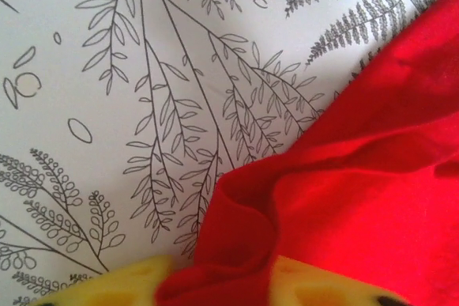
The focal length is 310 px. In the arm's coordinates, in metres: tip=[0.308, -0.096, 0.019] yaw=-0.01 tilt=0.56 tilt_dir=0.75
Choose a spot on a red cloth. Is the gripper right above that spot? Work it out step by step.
Red cloth: at (358, 202)
Going straight down, the gripper lands at: (214, 266)
Gap right in the picture ≈ 0.053 m
Gap up in the picture ≈ 0.015 m
Picture right, in the arm's axes = (cos(yaw), sin(yaw)) = (cos(-0.01), sin(-0.01)) = (1.000, -0.010)
Picture up, in the arm's axes = (-sin(yaw), cos(yaw)) = (0.010, 1.000)
Move = gap right × picture right + gap up × picture up = 0.053 × (1.000, -0.010) + 0.015 × (0.010, 1.000) = (0.053, 0.014) m
New position = tip + move = (0.308, -0.096) + (0.053, 0.014) = (0.361, -0.082) m
Length of the move = √(0.053² + 0.014²) = 0.055 m
Lined up (within 0.02 m)? 0.055 ≥ 0.02, so no
